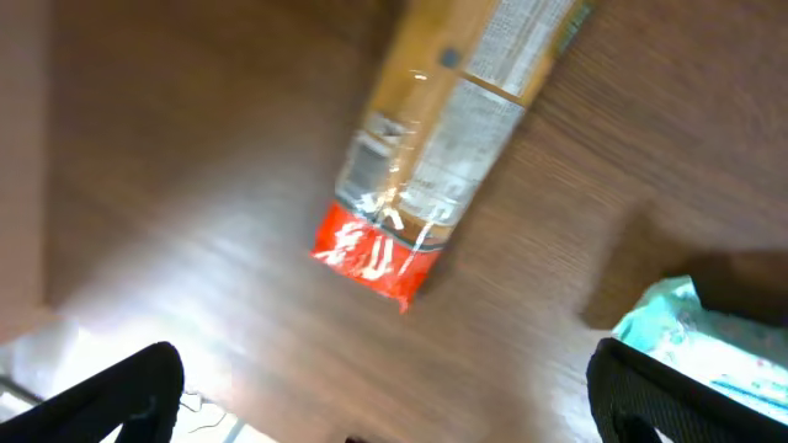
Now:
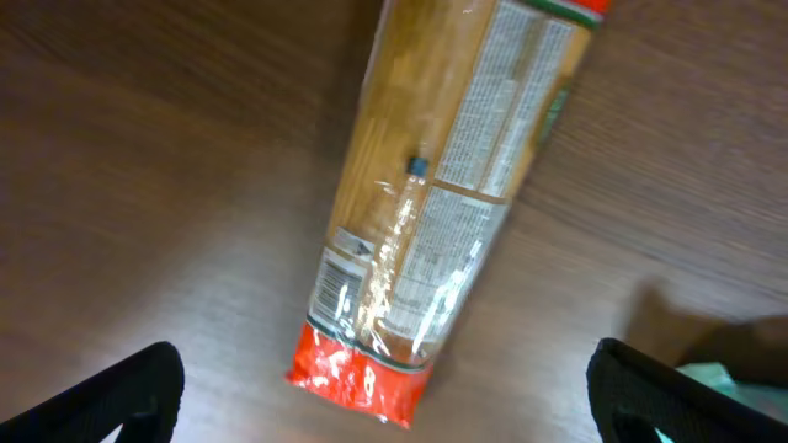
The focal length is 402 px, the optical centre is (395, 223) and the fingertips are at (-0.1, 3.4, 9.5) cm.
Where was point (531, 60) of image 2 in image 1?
out of view
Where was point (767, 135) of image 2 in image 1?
[771, 73]
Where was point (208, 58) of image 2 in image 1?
out of view
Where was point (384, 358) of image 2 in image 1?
[396, 233]
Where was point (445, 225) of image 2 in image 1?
[466, 116]
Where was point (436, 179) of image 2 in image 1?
[463, 71]
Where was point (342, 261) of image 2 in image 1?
[372, 142]
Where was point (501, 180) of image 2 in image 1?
[520, 81]
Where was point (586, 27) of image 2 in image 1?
out of view
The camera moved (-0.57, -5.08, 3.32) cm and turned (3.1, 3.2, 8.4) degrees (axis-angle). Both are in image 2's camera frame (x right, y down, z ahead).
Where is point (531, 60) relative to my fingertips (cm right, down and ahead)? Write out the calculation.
Same point in image 1: out of view, so can't triangulate
Estimated depth ~ 15.8 cm
Right of the camera = (x - centre x) * depth / focal length = (531 - 395) * 15.8 / 402 = 5.3 cm
Down from the camera = (y - centre y) * depth / focal length = (60 - 223) * 15.8 / 402 = -6.4 cm
Offset = (right, down, depth) - fingertips = (5.3, -6.4, 15.8) - (-0.1, 3.4, 9.5) = (5.4, -9.8, 6.3) cm
Between the fingers? no
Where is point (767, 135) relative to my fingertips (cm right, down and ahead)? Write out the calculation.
Same point in image 1: (771, 73)
Lens distortion: small
Without the rotation = (771, 73) rotated by (-3.1, -3.2, -8.4) degrees = (702, 56)
Shift in y = 56 - 135 = -79 px
Pixels from centre = 56 - 223 = -167 px
Depth = (focal length * move down - pixels from centre * move ahead) / shift = (402 * (-5.08) - (-167) * 3.32) / (-79) = (-2042.16 - (-554.44)) / (-79) = -1487.72 / (-79) = 18.8 cm
Right of the camera ~ 17.7 cm
Down from the camera ~ -4.2 cm
Offset = (right, down, depth) - fingertips = (17.7, -4.2, 18.8) - (-0.1, 3.4, 9.5) = (17.8, -7.6, 9.3) cm
Between the fingers? no
